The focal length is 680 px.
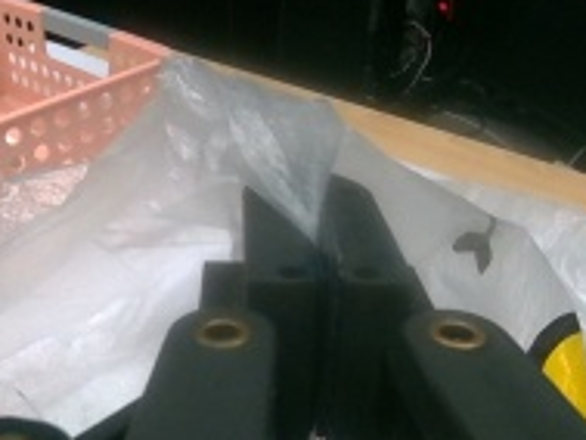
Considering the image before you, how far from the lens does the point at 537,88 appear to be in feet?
5.807

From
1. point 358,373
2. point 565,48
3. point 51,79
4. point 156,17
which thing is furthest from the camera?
point 565,48

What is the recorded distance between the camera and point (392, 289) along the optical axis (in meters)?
0.080

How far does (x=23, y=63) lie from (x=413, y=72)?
60.82 inches

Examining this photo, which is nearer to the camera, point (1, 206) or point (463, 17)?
point (1, 206)

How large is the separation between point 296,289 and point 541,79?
182.7cm

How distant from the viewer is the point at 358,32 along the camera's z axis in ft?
5.576

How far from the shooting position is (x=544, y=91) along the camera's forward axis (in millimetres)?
1764

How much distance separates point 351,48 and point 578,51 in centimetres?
54.2

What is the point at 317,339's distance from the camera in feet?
0.277

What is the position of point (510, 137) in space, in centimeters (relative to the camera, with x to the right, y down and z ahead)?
(57.4, -22.0, 183.4)

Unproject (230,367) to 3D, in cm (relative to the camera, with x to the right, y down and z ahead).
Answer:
(-0.6, 1.5, 6.7)

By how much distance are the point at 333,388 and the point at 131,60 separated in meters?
0.371

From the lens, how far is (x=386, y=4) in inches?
71.36

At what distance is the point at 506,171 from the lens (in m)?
0.479

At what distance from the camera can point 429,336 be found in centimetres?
7.3

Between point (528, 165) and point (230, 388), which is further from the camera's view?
point (528, 165)
